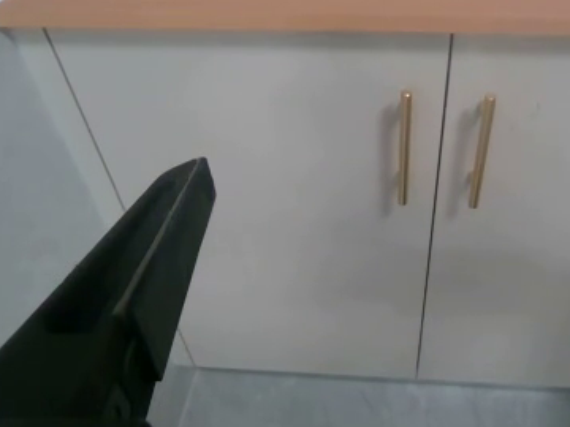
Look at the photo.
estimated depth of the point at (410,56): 0.445 m
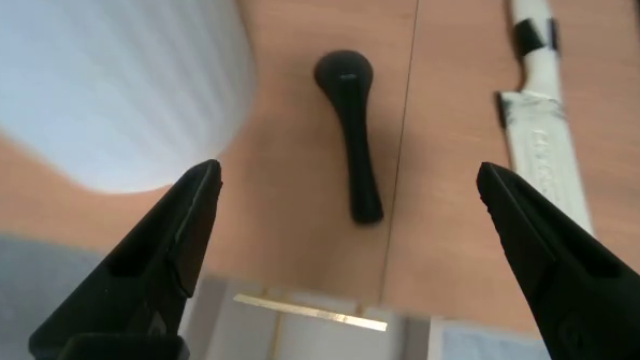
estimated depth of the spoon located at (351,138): 0.250 m
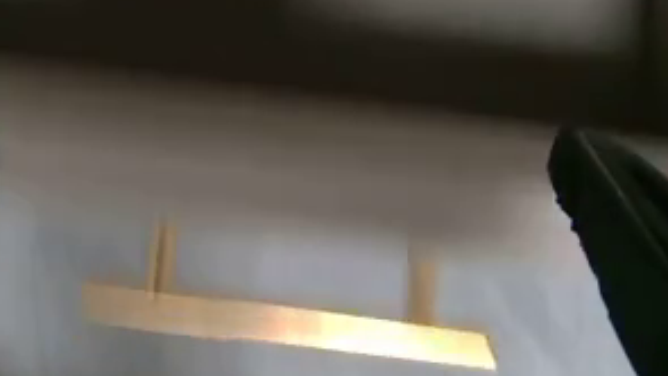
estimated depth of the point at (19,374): 0.636 m
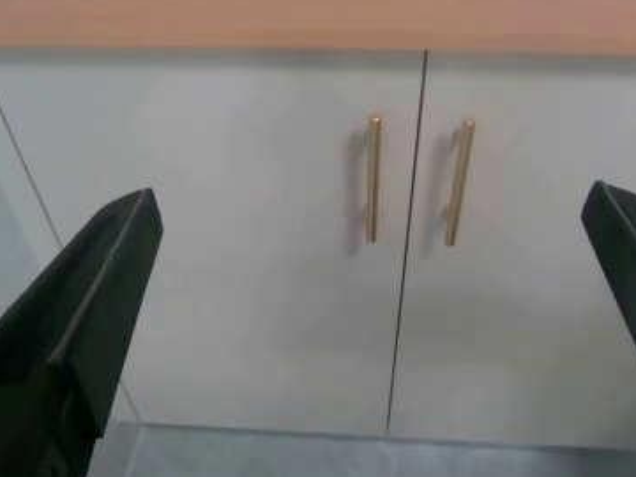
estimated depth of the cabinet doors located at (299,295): 0.661 m
